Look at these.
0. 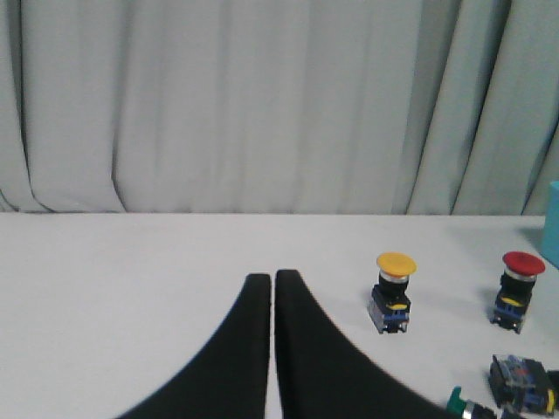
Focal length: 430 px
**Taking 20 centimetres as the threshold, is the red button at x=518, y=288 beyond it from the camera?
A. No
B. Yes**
B.

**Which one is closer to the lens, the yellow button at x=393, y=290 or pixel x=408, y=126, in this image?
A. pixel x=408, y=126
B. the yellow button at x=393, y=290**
B.

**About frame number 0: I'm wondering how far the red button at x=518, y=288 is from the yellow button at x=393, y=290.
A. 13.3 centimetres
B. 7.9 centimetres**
A.

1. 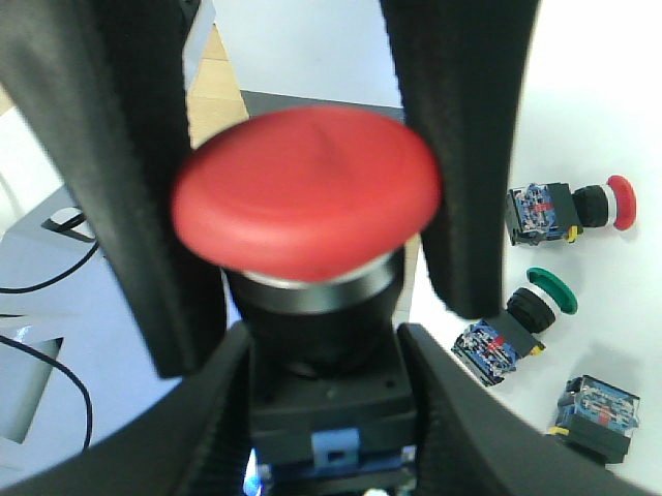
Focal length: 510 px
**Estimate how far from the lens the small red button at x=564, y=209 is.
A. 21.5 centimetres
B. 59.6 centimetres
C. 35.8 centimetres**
C.

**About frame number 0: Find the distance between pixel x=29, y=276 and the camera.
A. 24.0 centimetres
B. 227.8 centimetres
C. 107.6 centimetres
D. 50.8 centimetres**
D.

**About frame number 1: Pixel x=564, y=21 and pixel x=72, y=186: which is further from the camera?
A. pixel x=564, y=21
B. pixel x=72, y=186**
A.

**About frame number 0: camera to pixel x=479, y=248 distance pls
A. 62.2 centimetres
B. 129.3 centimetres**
A.

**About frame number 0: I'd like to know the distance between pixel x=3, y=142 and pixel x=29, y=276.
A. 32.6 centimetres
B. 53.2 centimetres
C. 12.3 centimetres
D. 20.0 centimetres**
D.

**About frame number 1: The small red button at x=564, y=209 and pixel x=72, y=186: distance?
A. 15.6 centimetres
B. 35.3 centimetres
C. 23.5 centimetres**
B.

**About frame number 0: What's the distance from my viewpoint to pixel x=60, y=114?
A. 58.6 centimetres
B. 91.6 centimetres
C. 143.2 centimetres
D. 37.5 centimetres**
A.

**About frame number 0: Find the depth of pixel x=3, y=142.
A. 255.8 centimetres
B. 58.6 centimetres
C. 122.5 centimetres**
B.

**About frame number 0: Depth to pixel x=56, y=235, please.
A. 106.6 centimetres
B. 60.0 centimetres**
B.

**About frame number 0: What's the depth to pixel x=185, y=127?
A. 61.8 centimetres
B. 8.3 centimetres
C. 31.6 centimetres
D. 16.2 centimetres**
A.

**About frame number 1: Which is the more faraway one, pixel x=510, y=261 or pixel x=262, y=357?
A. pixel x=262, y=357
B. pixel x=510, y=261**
B.

